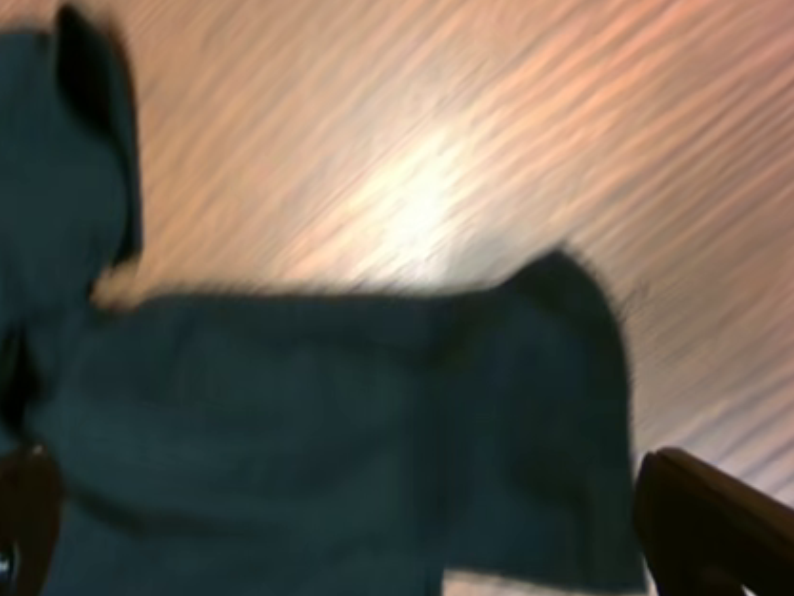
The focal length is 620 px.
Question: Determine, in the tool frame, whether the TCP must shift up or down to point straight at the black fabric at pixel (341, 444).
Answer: Down

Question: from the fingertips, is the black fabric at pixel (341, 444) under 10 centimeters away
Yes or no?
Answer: No

